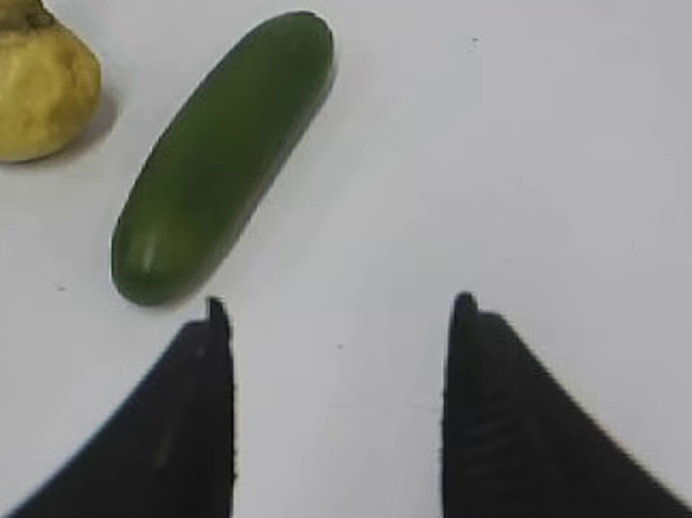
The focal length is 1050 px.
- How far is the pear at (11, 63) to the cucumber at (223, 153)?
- 9.2 centimetres
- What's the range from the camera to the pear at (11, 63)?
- 41.9 centimetres
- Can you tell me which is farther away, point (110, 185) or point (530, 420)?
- point (110, 185)
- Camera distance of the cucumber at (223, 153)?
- 42.8 centimetres
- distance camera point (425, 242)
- 45.9 centimetres
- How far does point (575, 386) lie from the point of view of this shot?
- 42.2 centimetres
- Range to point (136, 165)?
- 46.8 centimetres
